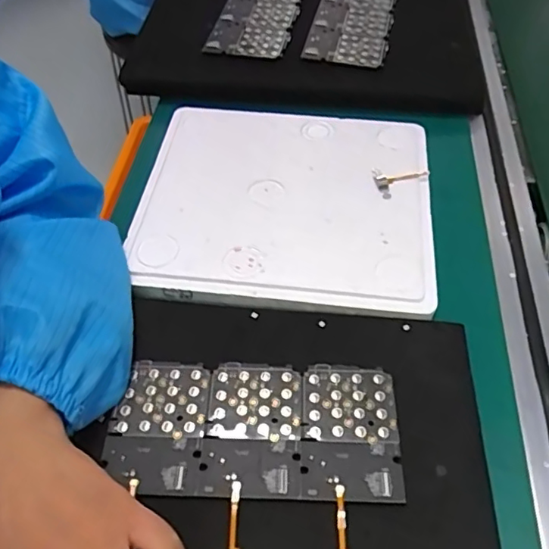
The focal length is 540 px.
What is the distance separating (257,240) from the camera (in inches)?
15.65

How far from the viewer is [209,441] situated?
31.0 cm

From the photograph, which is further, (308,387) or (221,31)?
(221,31)

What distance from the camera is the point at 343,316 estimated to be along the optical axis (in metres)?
0.37

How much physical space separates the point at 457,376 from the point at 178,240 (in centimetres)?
21.2

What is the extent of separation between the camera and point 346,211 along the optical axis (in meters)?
0.42

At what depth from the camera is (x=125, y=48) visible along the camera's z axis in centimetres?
114.9

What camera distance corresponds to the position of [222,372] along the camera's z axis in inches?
13.24

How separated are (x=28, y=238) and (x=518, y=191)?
0.38m

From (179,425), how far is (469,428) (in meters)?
0.17

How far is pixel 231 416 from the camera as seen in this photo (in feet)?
1.05

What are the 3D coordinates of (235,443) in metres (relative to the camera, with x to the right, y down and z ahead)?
(-0.022, 0.096, 0.309)

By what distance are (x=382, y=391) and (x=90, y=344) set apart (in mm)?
173

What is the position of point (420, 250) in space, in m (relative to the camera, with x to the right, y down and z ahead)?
(0.105, -0.017, 0.392)

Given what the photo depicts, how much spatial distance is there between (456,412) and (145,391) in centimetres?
18.8

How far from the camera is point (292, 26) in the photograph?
0.57 m

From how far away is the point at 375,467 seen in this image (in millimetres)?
300

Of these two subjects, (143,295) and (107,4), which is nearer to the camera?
(143,295)

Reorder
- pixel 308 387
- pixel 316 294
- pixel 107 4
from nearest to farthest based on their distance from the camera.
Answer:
pixel 308 387 < pixel 316 294 < pixel 107 4

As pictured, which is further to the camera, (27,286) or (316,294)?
(316,294)

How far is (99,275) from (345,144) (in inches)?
9.52

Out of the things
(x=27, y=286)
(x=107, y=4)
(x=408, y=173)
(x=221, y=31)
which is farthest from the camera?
(x=107, y=4)

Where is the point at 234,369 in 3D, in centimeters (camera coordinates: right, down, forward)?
(-2.5, 5.9, 33.8)
